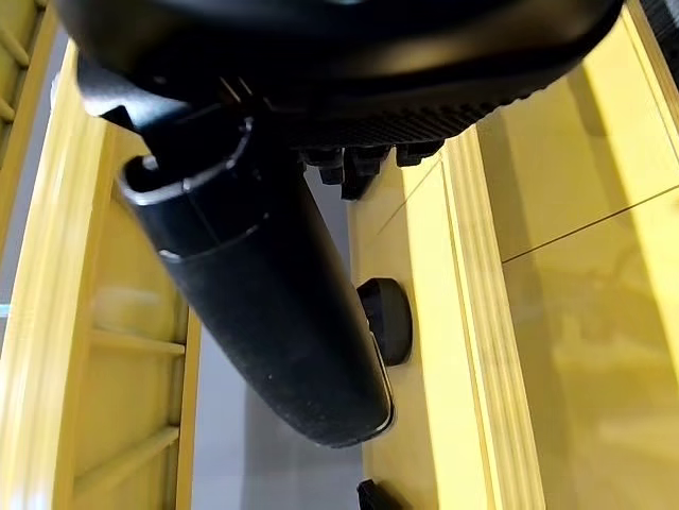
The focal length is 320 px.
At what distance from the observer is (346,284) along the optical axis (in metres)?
0.07

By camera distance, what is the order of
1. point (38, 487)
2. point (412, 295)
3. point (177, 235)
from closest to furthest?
point (177, 235) < point (38, 487) < point (412, 295)

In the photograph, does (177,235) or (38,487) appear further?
(38,487)

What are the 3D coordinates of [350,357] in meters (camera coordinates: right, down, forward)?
(0.003, 0.022, 0.074)

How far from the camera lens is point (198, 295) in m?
0.06

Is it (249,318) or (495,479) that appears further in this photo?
(495,479)

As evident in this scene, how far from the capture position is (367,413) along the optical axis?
0.278 ft

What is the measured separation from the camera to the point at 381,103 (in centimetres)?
5.2

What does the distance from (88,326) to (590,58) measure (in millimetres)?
873

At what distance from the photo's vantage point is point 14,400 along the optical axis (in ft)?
0.76

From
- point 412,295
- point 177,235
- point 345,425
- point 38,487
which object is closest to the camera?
point 177,235

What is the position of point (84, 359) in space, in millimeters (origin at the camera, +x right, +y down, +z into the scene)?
(-209, 78, 262)

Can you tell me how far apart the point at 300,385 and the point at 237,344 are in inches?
0.71

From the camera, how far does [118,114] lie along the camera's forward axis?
0.154 feet

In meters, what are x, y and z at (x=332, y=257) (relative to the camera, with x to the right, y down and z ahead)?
(-0.001, -0.002, 0.068)

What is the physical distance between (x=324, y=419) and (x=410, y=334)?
1.177ft

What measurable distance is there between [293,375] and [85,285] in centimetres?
27.9

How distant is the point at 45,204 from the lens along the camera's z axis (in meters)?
0.27

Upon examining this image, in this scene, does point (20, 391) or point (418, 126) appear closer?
point (418, 126)

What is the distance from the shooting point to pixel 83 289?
26.3 cm

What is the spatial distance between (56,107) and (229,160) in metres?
0.37

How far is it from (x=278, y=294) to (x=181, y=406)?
2.008 feet

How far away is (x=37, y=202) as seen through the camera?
0.27m
